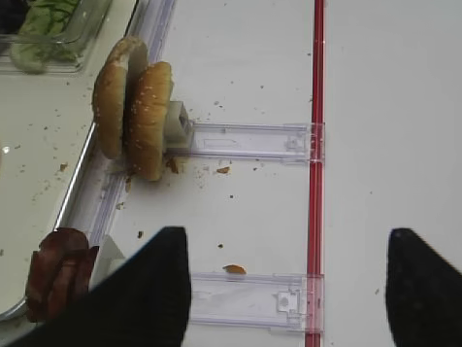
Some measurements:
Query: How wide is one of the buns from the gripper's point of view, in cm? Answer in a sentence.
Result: To fit around one of the buns, the fingers should spread 2.6 cm.
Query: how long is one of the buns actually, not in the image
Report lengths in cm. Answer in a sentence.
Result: At full length, the buns measure close to 8.7 cm.
